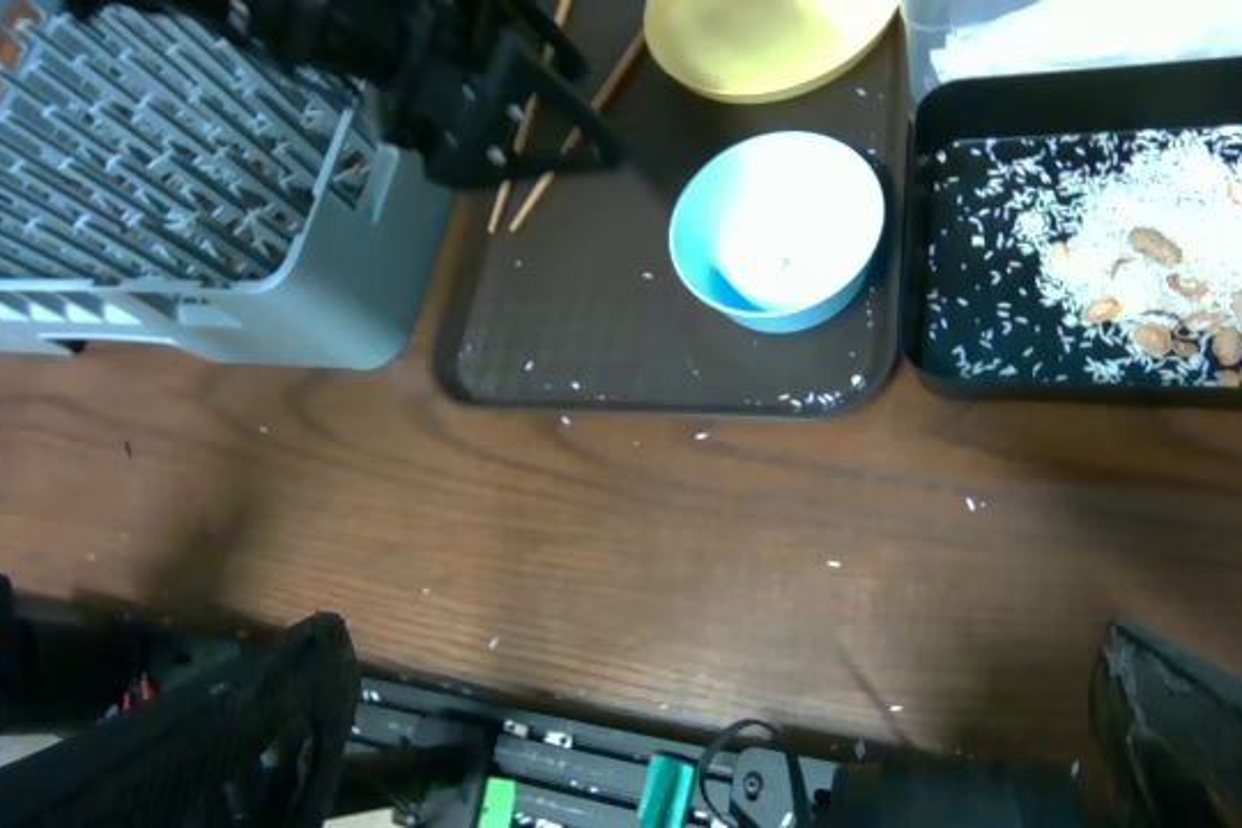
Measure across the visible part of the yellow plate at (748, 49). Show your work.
Real size ≈ 15.0 cm
Edge pixels: (652, 51), (865, 51)
Size in the image = 865 - 652 = 213 px
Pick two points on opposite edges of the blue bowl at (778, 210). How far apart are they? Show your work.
Real size ≈ 11.3 cm
Edge pixels: (690, 182), (865, 270)
Size in the image = sqrt((865 - 690)^2 + (270 - 182)^2) = 196 px
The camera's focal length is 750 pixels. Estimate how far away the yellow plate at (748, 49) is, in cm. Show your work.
Depth = focal length * real size / size in the image = 750 * 15.0 / 213 = 52.8 cm
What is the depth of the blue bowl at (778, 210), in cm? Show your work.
Depth = focal length * real size / size in the image = 750 * 11.3 / 196 = 43.2 cm
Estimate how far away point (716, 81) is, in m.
0.506
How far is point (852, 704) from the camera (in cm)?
35.3
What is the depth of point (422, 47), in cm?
28.9
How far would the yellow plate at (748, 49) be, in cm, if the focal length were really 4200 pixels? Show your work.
Depth = focal length * real size / size in the image = 4200 * 15.0 / 213 = 295.8 cm
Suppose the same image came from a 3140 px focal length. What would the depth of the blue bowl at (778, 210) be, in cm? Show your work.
Depth = focal length * real size / size in the image = 3140 * 11.3 / 196 = 181.0 cm
